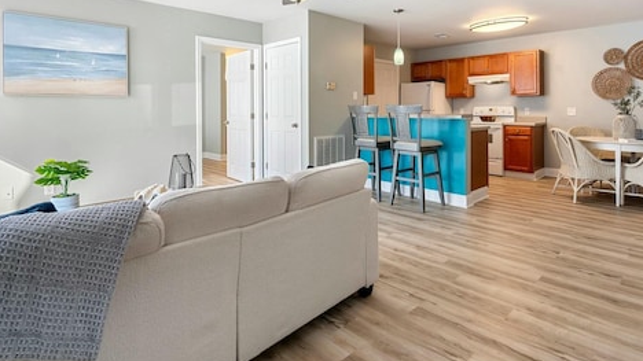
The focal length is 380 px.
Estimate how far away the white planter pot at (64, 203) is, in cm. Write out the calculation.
Edges: (50, 202), (79, 197)
True size ≈ 18.9 cm
Apparent size = √((79 − 50)² + (202 − 197)²) = 29 px
Distance from the camera = focal length × true size / apparent size = 380 × 18.9 / 29 = 247.7 cm
